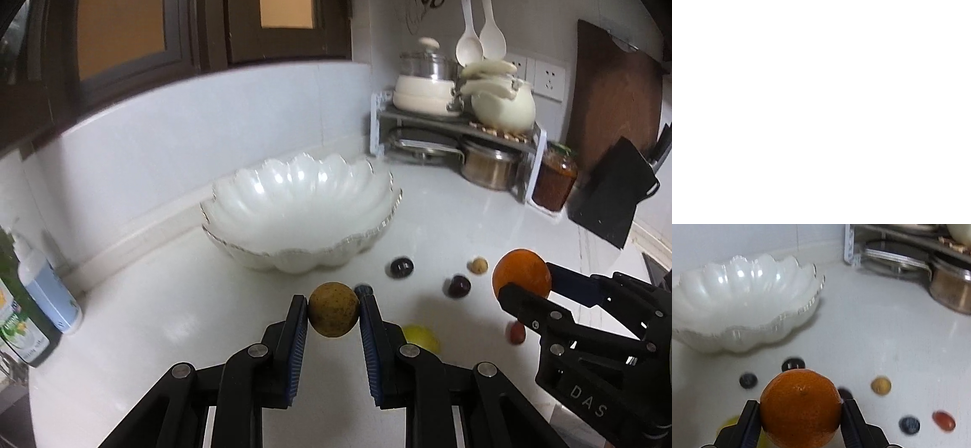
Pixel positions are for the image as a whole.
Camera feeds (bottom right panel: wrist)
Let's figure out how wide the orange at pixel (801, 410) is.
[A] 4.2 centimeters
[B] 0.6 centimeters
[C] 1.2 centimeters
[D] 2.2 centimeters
[A]
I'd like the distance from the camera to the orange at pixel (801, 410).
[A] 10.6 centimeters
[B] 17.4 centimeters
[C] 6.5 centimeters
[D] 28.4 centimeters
[A]
